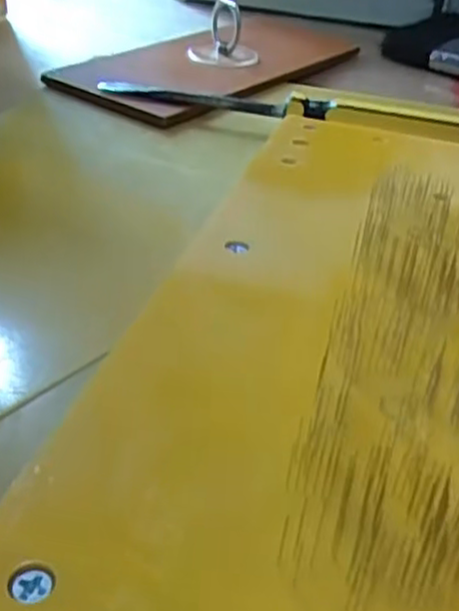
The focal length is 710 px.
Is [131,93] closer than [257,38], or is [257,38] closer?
[131,93]

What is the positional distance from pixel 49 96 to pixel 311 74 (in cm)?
15.4

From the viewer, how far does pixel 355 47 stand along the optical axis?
44.7 cm

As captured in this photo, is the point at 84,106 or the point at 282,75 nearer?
the point at 84,106

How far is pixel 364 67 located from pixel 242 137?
15.2 cm

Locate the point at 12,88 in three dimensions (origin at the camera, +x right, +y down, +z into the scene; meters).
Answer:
(-0.112, -0.112, 0.367)

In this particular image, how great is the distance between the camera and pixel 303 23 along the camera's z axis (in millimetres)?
521

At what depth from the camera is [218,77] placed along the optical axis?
0.387 metres

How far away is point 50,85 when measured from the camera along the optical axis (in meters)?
0.352

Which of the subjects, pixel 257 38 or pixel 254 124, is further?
pixel 257 38

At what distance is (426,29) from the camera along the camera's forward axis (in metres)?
0.483

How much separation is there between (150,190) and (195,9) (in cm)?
29.7

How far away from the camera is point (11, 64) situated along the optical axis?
39.7 centimetres

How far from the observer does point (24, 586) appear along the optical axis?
0.290 ft

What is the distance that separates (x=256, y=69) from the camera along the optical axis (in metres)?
0.387

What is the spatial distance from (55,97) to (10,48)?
0.103 m

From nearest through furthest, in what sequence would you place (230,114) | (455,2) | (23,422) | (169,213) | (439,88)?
(23,422) < (169,213) < (230,114) < (439,88) < (455,2)

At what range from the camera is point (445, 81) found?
430 mm

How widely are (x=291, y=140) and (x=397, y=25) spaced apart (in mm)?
323

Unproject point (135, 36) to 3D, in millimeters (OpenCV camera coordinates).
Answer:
(-71, -203, 536)

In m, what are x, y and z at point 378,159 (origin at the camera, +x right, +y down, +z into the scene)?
(0.049, -0.048, 0.231)

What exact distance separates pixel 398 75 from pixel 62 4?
0.265m

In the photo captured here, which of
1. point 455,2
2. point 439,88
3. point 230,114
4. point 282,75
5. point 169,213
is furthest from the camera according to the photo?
point 455,2
